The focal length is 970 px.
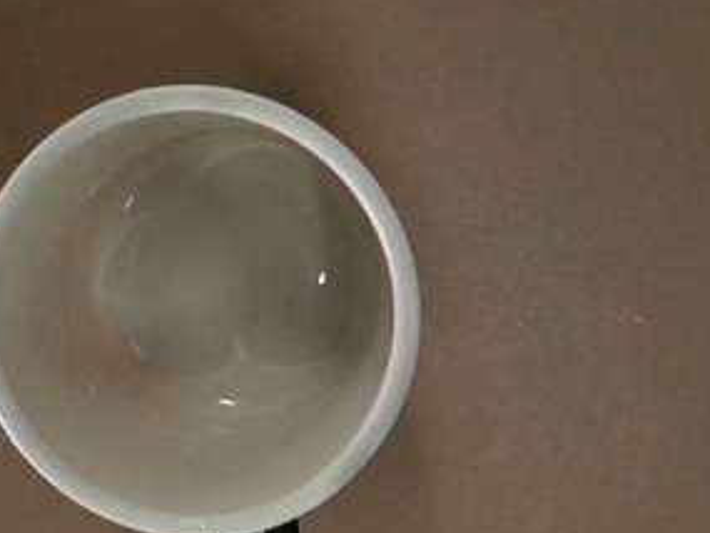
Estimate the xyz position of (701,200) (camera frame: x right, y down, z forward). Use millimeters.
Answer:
(95, -18, 282)

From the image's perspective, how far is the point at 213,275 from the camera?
0.924 feet

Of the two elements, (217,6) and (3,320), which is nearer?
(3,320)

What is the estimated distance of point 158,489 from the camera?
0.213 metres

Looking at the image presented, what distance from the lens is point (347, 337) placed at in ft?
0.930

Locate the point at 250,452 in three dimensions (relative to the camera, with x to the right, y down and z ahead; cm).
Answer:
(-2.7, 4.7, 24.2)

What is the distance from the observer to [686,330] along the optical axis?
285 mm

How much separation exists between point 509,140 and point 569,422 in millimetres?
83

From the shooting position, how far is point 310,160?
27.9 centimetres

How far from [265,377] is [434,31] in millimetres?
110

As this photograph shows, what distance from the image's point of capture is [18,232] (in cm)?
20.5

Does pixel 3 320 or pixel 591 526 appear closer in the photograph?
pixel 3 320

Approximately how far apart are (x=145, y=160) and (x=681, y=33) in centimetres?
15.2

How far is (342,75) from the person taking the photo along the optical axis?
0.278m

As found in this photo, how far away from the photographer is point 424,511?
28.9cm

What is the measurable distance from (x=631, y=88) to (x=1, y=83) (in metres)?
0.179

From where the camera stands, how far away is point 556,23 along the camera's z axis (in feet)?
0.910

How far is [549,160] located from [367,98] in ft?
0.176

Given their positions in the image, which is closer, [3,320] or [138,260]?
[3,320]

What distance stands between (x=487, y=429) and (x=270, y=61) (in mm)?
124

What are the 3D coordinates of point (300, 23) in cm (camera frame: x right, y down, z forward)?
(-1.6, -6.8, 27.6)
